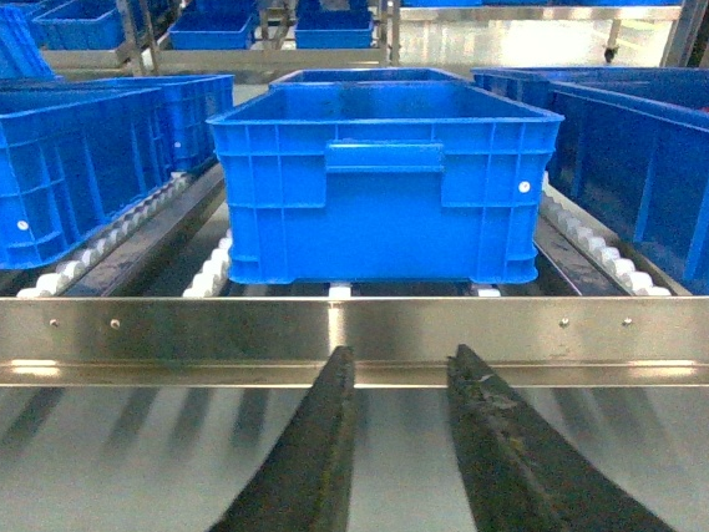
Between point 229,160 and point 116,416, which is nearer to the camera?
point 229,160

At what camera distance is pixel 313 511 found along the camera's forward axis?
0.063m

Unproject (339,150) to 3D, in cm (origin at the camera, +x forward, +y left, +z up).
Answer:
(43.7, 1.4, 10.1)

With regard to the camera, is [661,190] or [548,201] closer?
[661,190]

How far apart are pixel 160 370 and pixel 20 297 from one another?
0.144 metres

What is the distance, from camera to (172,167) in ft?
3.039

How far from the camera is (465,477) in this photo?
0.079 metres

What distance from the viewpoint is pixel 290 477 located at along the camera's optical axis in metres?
0.067

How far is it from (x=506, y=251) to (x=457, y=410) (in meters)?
0.434

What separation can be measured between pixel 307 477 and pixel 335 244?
0.430m

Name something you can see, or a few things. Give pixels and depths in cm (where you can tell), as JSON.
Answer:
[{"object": "white roller tracks", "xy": [116, 238]}, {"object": "blue crate", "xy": [383, 182], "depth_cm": 46.4}]

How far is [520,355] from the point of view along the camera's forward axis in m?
0.478

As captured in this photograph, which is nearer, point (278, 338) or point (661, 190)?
point (278, 338)

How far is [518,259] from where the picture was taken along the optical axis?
1.623 feet

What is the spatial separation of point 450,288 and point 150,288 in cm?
33.3

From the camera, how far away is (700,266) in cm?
49.5

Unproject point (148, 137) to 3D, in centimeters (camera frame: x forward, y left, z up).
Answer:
(81.8, 34.0, 21.2)

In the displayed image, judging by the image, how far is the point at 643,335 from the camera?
47.0 cm
